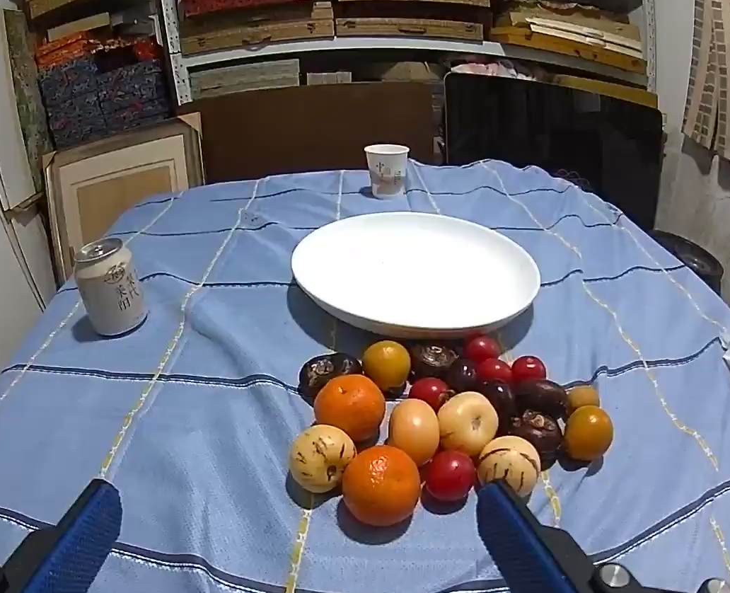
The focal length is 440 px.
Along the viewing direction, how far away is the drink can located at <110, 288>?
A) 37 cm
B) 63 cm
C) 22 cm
A) 37 cm

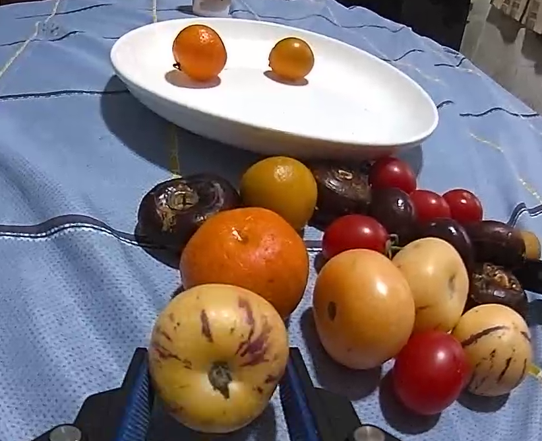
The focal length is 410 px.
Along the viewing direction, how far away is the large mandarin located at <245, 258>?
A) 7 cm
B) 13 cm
B) 13 cm

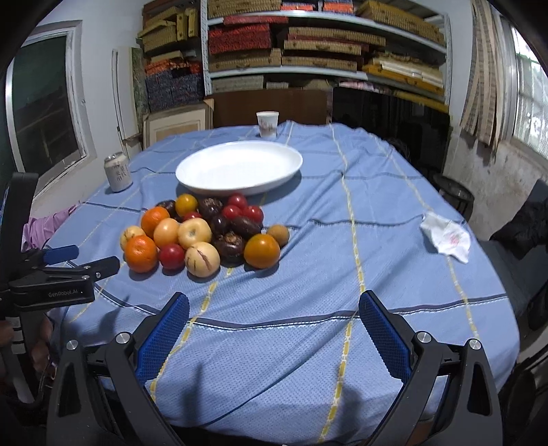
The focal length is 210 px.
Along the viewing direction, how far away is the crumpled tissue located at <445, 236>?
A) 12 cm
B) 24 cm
B) 24 cm

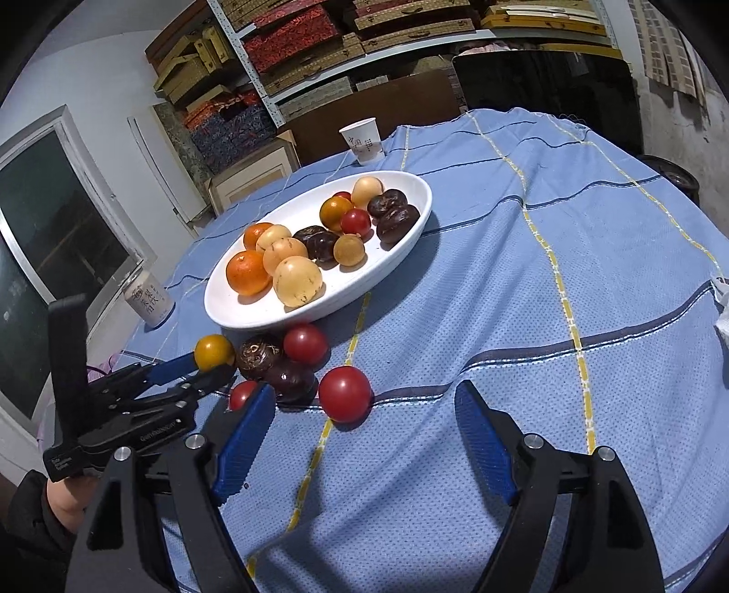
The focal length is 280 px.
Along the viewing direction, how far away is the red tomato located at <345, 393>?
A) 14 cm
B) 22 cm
A) 14 cm

